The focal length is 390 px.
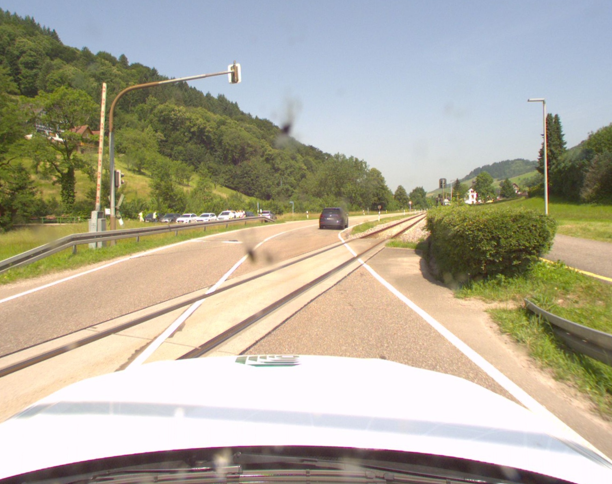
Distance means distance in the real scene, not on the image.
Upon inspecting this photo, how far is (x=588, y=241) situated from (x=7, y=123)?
184 ft

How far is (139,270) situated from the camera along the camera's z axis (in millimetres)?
8882

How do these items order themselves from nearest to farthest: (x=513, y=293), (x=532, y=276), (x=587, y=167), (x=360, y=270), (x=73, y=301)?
(x=73, y=301)
(x=513, y=293)
(x=532, y=276)
(x=360, y=270)
(x=587, y=167)

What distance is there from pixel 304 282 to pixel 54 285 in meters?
4.87

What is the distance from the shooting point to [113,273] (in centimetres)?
839

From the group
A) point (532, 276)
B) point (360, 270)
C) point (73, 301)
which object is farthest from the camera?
point (360, 270)

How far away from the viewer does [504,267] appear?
716 cm

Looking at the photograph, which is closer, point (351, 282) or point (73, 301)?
point (73, 301)

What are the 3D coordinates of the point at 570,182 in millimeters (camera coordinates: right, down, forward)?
(47263, -11013, 77107)

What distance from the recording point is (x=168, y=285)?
7.41 m

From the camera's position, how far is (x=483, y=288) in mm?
6878

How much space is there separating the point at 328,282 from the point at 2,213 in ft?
192

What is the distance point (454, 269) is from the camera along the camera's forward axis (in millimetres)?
9104

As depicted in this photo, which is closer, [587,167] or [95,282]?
[95,282]

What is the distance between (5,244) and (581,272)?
93.8 feet

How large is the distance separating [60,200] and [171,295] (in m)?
74.6

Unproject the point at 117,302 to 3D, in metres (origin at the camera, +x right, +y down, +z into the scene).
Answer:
(-3.04, 0.94, 6.08)

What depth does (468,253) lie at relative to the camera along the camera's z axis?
726 cm

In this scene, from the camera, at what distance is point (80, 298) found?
20.6ft

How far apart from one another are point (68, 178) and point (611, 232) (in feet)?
212

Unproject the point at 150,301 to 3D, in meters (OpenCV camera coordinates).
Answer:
(-2.56, 0.95, 6.26)

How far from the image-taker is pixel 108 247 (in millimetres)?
11732
